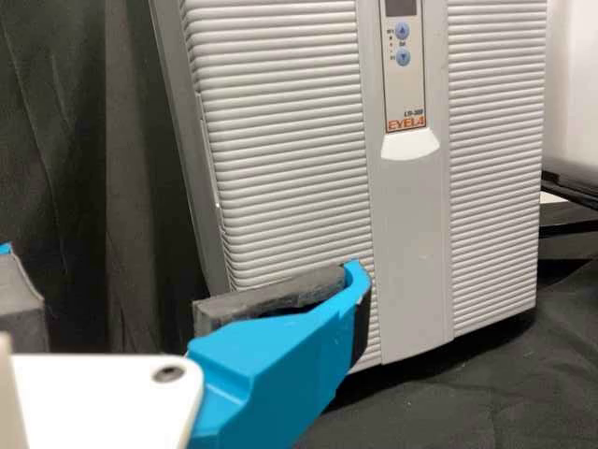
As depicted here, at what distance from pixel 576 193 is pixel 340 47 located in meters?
0.287

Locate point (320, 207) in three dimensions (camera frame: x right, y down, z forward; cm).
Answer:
(1.9, -1.1, 32.2)

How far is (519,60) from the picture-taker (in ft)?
1.192

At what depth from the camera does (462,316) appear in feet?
1.304

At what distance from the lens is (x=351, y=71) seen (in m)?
0.308

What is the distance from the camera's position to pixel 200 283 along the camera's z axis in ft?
1.588

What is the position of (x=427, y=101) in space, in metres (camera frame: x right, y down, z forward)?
(0.106, -0.096, 0.340)

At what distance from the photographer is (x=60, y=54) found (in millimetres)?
408

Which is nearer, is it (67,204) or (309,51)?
(309,51)

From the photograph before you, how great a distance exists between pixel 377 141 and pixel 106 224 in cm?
29.3

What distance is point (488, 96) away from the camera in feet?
1.183

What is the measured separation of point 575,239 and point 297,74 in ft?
1.665

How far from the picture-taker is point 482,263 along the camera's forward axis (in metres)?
0.395

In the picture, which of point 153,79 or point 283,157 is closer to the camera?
point 283,157

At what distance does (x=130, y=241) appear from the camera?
45.2cm

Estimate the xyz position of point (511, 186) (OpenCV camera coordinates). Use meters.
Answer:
(0.198, -0.032, 0.389)

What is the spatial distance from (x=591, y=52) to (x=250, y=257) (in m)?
0.338

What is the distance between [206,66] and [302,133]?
0.078m

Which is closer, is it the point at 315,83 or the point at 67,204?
the point at 315,83

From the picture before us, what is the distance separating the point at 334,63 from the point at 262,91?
58mm

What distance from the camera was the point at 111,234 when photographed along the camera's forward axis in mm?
446
